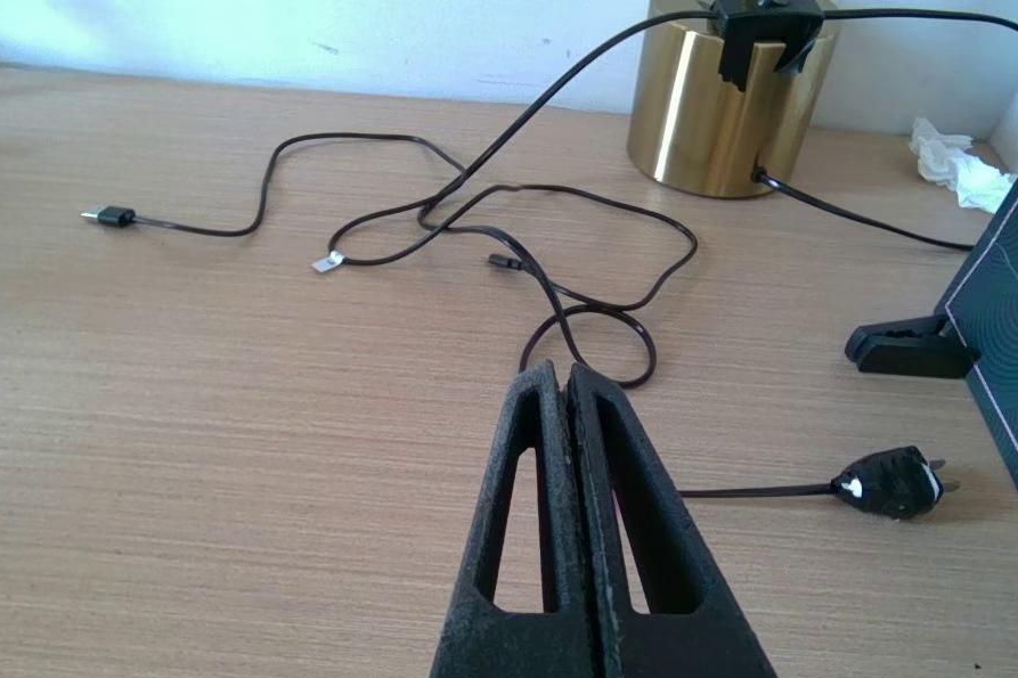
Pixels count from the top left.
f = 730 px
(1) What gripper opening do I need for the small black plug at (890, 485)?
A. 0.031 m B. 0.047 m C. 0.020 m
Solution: A
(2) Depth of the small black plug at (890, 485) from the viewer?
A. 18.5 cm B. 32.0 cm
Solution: B
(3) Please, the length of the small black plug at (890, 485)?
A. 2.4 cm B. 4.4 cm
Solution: B
